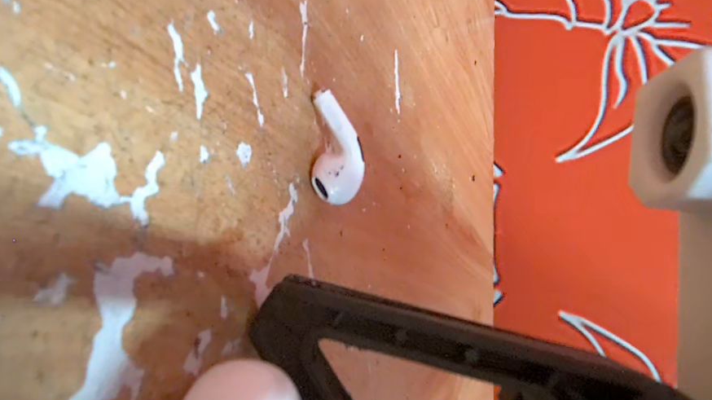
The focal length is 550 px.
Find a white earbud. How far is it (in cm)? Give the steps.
Location: (340, 164)
Edge pixels: (337, 204), (340, 105)
Size in the image = sqrt((340 - 337)**2 + (204 - 105)**2) = 99 px
Actual size ~ 2.8 cm
Depth = focal length * actual size / size in the image = 550 * 2.8 / 99 = 15.6 cm
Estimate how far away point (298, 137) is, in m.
0.161
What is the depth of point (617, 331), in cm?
57.7
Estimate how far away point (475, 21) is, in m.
0.501
